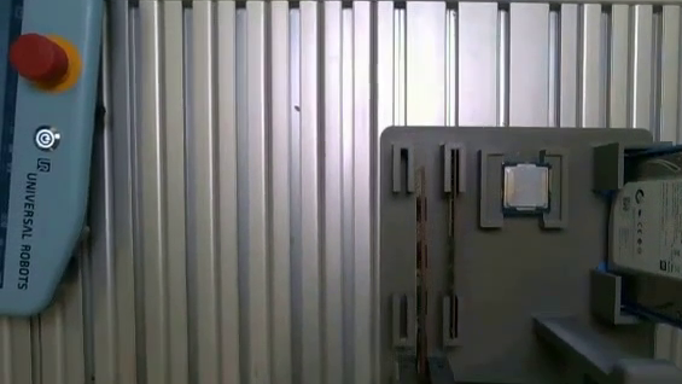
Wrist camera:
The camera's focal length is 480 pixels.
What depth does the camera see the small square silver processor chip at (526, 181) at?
~13.5 in.

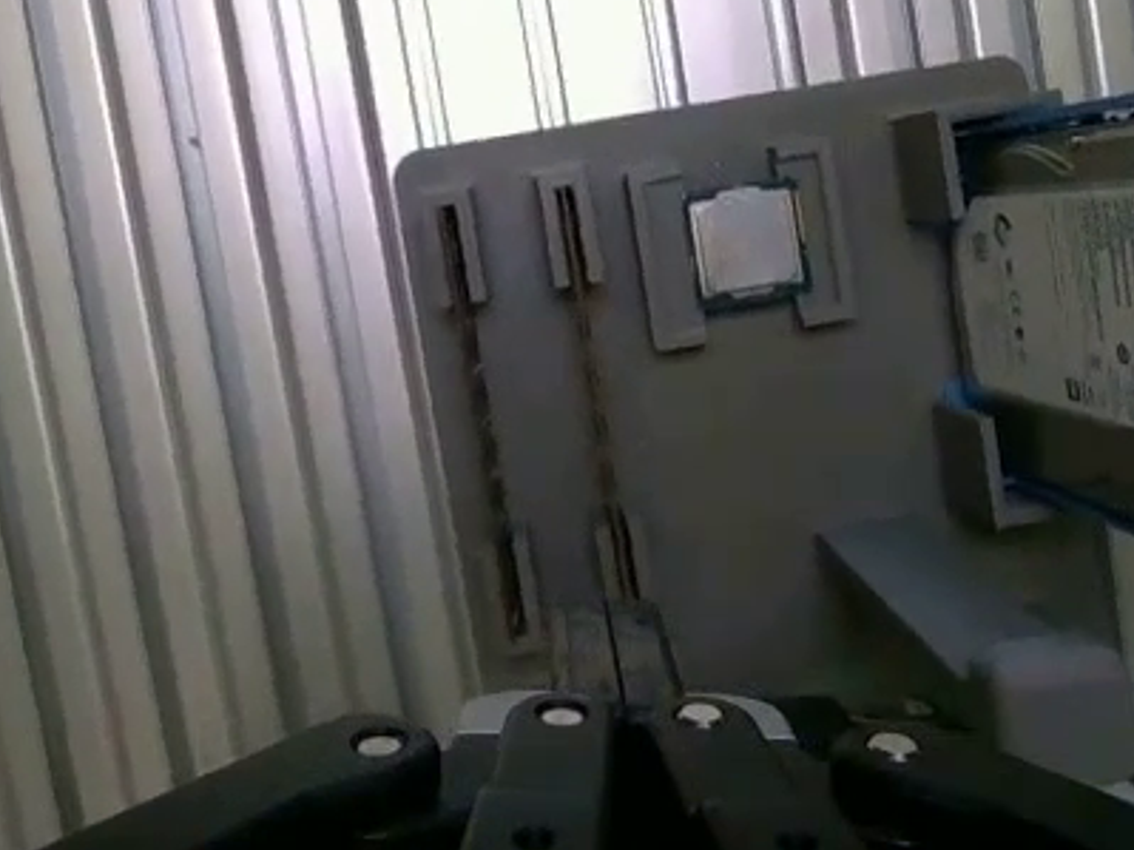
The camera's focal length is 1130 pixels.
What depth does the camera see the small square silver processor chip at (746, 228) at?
~13.7 in.

